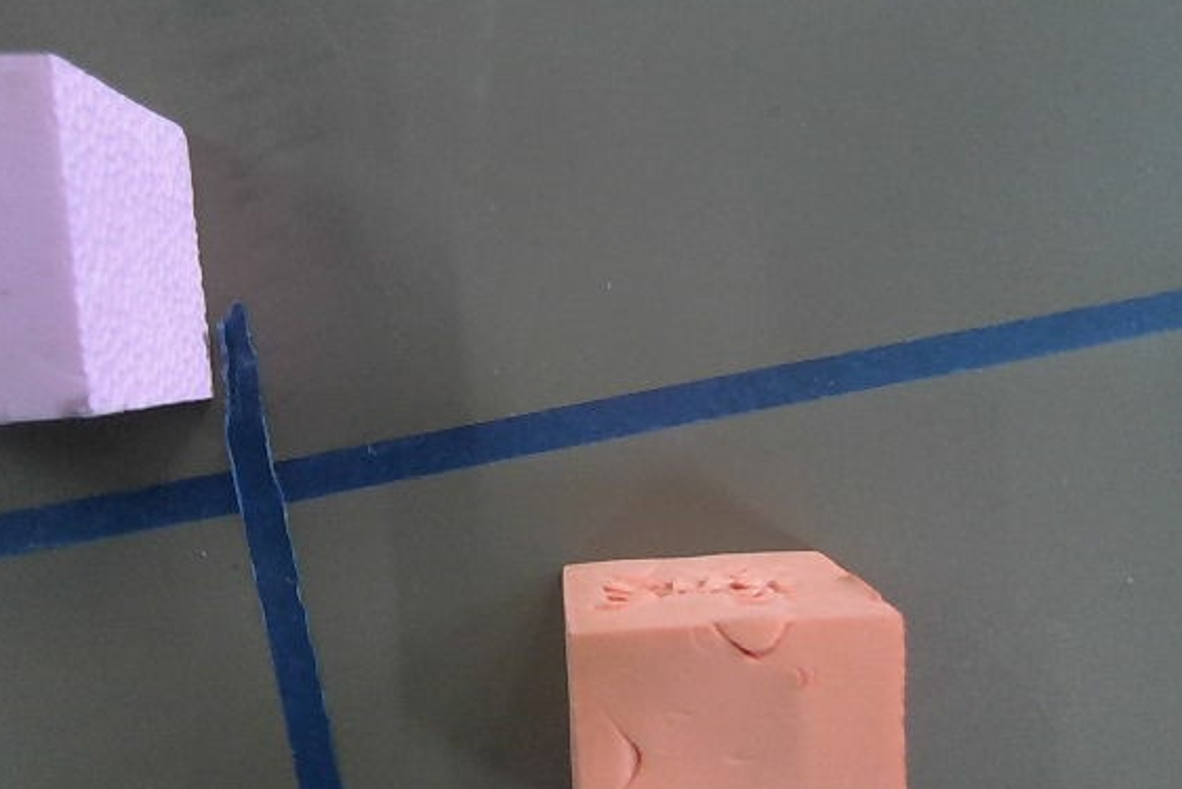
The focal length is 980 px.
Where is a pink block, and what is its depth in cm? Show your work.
Pixel: (99, 331)
Endpoints: (100, 83), (100, 413)
Size in pixels = 413 - 83 = 330 px
True size ≈ 6.1 cm
Distance = focal length × true size / size in pixels = 980 × 6.1 / 330 = 18.1 cm
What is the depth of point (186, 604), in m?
0.221
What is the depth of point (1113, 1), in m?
0.242
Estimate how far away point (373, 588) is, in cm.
22.5
